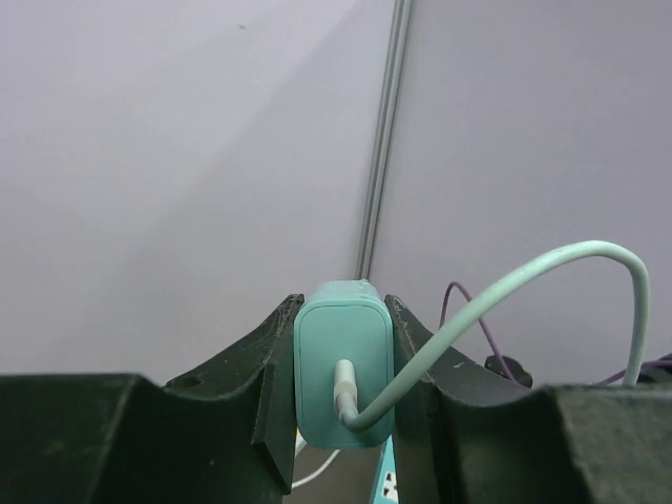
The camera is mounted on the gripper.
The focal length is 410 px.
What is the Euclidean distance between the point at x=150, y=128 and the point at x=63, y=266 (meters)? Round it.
0.22 meters
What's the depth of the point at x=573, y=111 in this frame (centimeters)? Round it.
69 centimeters
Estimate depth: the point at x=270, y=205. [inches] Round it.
31 inches
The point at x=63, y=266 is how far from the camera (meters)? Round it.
0.56 meters
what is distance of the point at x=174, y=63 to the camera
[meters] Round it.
0.56 meters
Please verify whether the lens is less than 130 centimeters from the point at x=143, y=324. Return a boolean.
true
